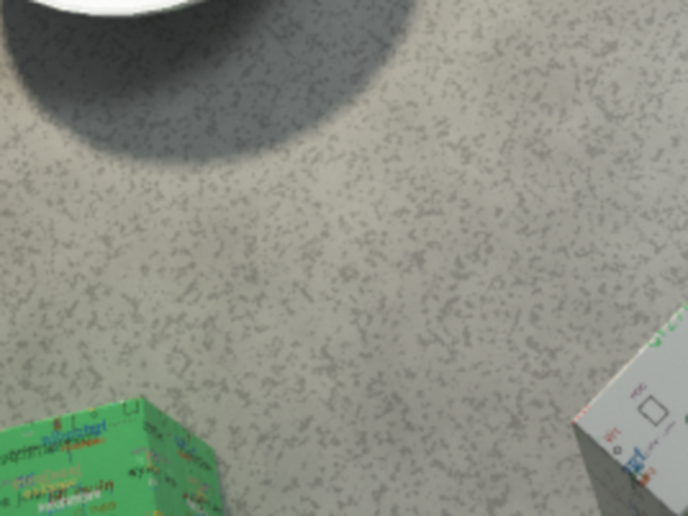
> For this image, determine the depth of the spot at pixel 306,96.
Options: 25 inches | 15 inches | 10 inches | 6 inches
25 inches
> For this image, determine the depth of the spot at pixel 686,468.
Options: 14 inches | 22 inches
14 inches
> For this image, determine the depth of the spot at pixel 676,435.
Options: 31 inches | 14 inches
14 inches
